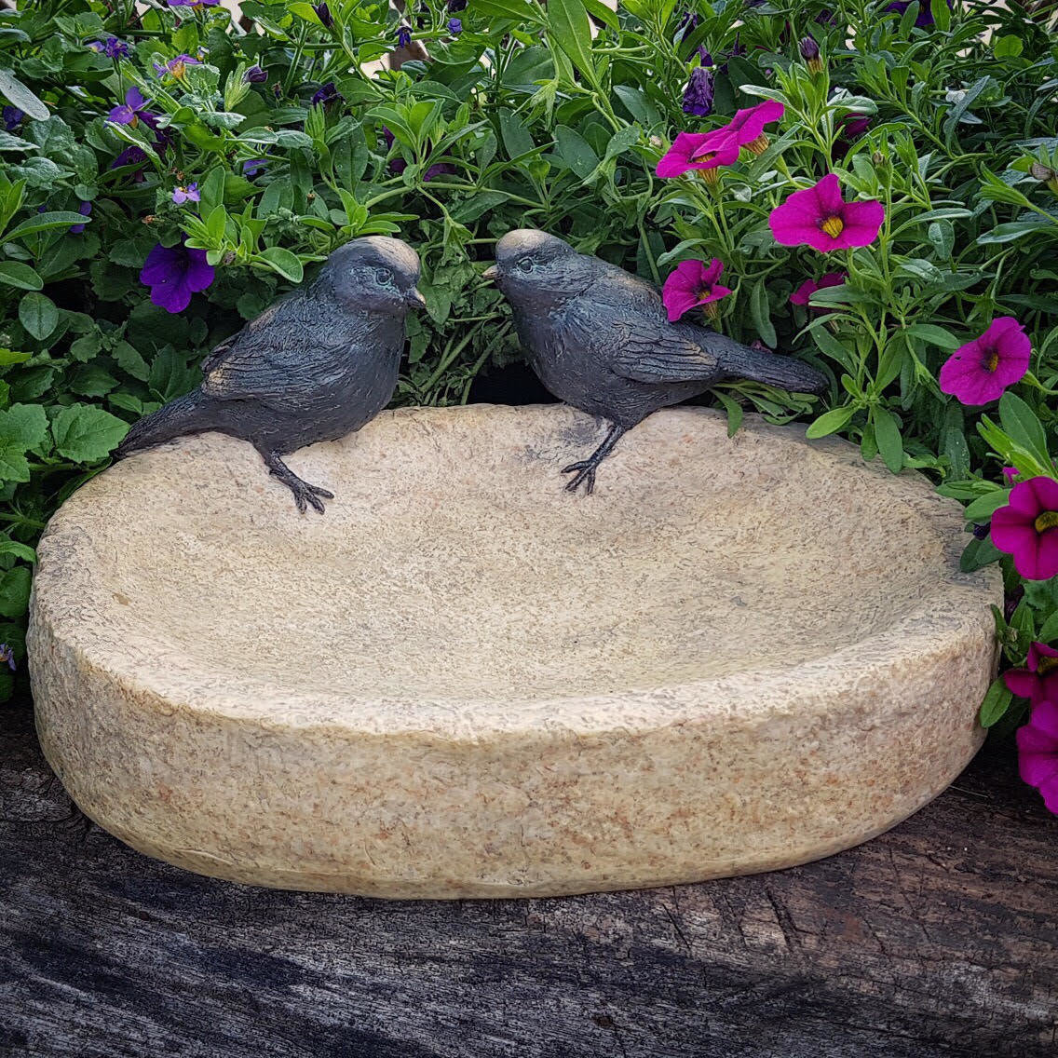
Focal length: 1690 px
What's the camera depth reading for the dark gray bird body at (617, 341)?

Approx. 51.3 centimetres

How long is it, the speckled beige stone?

Approx. 25.4 centimetres

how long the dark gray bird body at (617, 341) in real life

Approx. 10.6 centimetres

